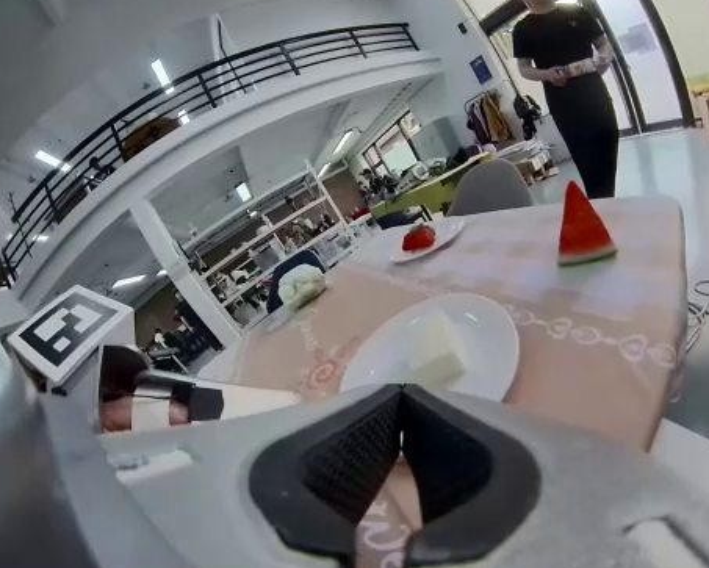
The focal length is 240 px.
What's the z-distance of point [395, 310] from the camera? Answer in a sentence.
Point [395, 310] sits 0.282 meters from the camera.

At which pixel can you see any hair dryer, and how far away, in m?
No hair dryer in view, so I can't say.

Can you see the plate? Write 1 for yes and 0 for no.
1

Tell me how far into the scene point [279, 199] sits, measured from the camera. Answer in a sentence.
In camera coordinates, point [279, 199] has a depth of 3.120 meters.

